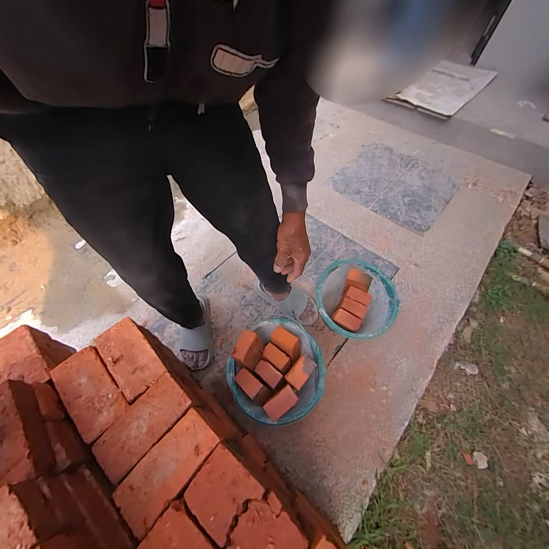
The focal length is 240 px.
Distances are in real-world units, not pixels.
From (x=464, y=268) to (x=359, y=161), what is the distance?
32.07 inches

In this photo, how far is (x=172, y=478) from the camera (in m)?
0.382

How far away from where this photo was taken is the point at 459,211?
1175 millimetres

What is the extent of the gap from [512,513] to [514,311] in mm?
674

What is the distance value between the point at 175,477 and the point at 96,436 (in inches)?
6.16

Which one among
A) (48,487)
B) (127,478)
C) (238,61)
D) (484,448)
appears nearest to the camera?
(238,61)

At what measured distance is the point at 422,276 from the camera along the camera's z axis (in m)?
0.993

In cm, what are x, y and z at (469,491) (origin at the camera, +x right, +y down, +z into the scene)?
(56.4, 62.9, 69.8)

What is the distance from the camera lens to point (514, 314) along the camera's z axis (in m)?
0.974

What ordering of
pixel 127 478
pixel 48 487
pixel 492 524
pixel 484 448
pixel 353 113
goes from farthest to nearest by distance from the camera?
pixel 353 113 → pixel 484 448 → pixel 492 524 → pixel 127 478 → pixel 48 487

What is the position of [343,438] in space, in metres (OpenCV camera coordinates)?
(0.209, 0.494, 0.728)

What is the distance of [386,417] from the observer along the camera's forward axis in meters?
0.749

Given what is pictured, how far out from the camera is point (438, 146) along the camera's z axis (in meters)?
1.436

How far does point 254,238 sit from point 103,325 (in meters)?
0.754

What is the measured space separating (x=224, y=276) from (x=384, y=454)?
2.651 ft

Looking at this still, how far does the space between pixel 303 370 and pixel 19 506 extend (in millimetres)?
495

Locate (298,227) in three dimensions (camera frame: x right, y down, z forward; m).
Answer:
(0.045, -0.089, 0.458)

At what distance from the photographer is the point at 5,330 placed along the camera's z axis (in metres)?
0.897

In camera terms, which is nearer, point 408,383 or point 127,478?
point 127,478

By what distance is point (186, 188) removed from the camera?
19.02 inches

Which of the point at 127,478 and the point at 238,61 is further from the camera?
the point at 127,478

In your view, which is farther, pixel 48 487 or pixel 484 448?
pixel 484 448

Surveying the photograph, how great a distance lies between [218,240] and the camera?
113.1 centimetres
